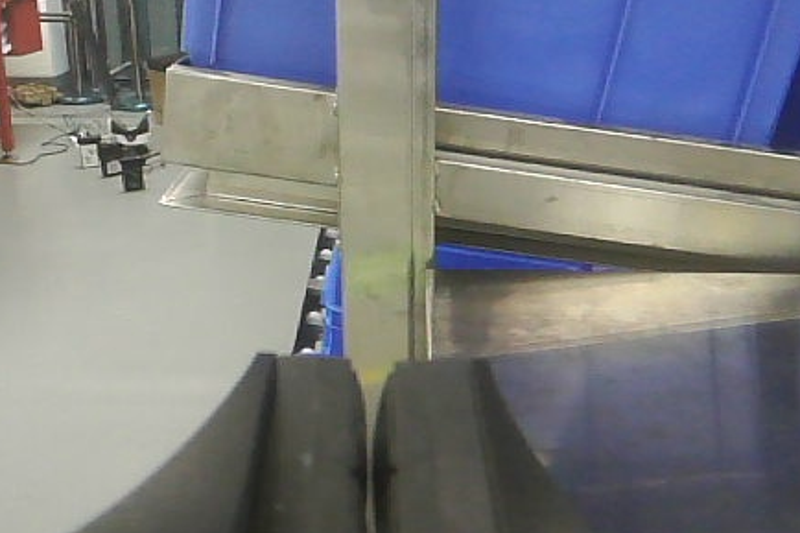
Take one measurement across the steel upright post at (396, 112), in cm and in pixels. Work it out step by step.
Real span ~ 6.3 cm
Edges: (338, 112), (434, 112)
Apparent span = 434 - 338 = 96 px
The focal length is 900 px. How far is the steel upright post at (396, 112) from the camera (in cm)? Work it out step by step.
Depth = focal length * real span / apparent span = 900 * 6.3 / 96 = 59.1 cm
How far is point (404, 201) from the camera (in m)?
0.606
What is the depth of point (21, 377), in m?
2.097
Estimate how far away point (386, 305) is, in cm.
62.5
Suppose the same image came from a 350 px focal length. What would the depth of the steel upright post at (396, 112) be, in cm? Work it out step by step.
Depth = focal length * real span / apparent span = 350 * 6.3 / 96 = 23.0 cm
